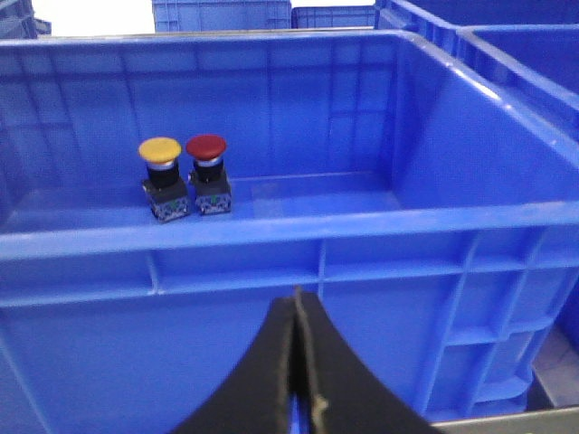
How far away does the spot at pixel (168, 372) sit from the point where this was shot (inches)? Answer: 8.2
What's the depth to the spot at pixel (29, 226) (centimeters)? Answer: 42.2
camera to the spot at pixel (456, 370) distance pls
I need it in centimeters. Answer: 24.1
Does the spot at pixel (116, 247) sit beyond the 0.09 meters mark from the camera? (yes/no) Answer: Yes
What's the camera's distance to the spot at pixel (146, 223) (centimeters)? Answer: 42.8
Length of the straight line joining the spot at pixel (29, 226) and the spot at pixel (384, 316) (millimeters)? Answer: 365
